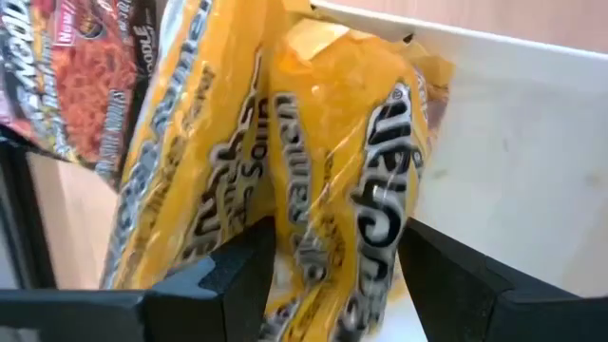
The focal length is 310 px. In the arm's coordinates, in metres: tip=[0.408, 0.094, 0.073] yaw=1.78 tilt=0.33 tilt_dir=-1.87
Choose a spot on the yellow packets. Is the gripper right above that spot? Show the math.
Yellow packets: at (313, 180)
Where the gripper would land: (335, 227)
Error right in the image: about 0.000 m
Error up in the image: about 0.023 m
Image right, in the arm's axes = (cos(yaw), sin(yaw)) = (cos(1.78), sin(1.78)) = (-0.208, 0.978)
Image up, in the arm's axes = (-sin(yaw), cos(yaw)) = (-0.978, -0.208)
Move = error right * image right + error up * image up = 0.000 * (-0.208, 0.978) + 0.023 * (-0.978, -0.208) = (-0.022, -0.005) m
New position = tip + move = (0.408, 0.094) + (-0.022, -0.005) = (0.386, 0.089) m
Length of the move = sqrt((-0.022)^2 + (-0.005)^2) = 0.023 m
Lined up (within 0.02 m)? 0.023 >= 0.02, so no
